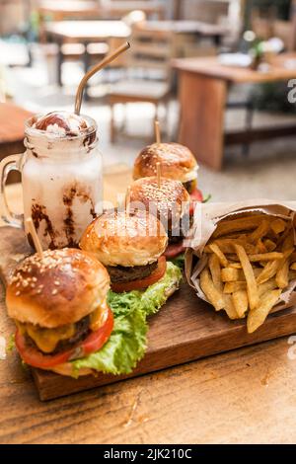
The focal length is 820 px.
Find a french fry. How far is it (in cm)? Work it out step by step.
Position in the image: (249, 277)
Opposite edges: (239, 245), (256, 307)
Size in the image = sqrt((256 - 239)^2 + (307 - 245)^2) = 64 px
Real size ≈ 5.4 cm
Depth = focal length * real size / size in the image = 820 * 5.4 / 64 = 69.2 cm
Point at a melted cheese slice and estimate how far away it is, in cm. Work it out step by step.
Position in the image: (60, 332)
Opposite edges: (32, 339), (106, 317)
Size in the image = sqrt((106 - 32)^2 + (339 - 317)^2) = 77 px
Real size ≈ 5.7 cm
Depth = focal length * real size / size in the image = 820 * 5.7 / 77 = 60.7 cm
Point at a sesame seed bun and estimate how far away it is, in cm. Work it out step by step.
Position in the image: (56, 288)
Opposite edges: (6, 302), (108, 273)
Size in the image = sqrt((108 - 6)^2 + (302 - 273)^2) = 106 px
Real size ≈ 7.8 cm
Depth = focal length * real size / size in the image = 820 * 7.8 / 106 = 60.3 cm
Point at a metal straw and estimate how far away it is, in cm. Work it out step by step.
Position in the image: (94, 72)
Opposite edges: (74, 111), (127, 41)
Size in the image = sqrt((127 - 74)^2 + (111 - 41)^2) = 88 px
Real size ≈ 8.0 cm
Depth = focal length * real size / size in the image = 820 * 8.0 / 88 = 74.5 cm
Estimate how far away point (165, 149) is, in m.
0.857
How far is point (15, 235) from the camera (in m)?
0.841
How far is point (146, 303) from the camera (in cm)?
69.0
